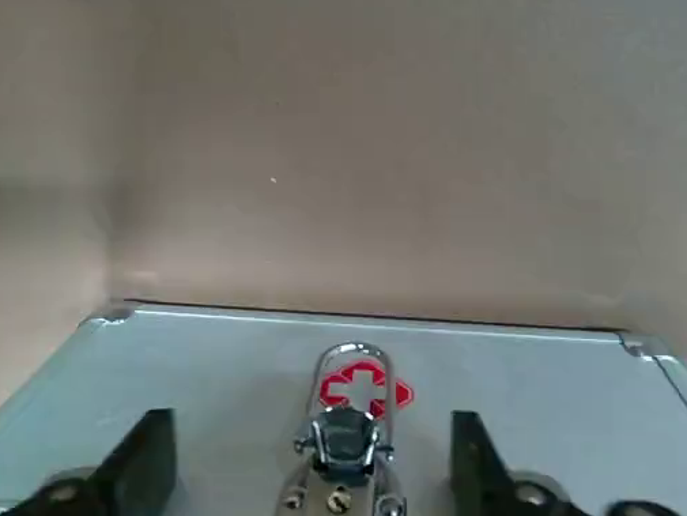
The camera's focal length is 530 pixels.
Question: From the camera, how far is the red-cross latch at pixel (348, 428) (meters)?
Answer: It's about 0.138 m away.

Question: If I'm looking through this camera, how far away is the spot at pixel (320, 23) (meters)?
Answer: Roughly 0.182 m.

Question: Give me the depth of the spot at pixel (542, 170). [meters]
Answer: It's 0.198 m away.

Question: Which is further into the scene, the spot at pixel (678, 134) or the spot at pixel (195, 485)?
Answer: Farther: the spot at pixel (678, 134)

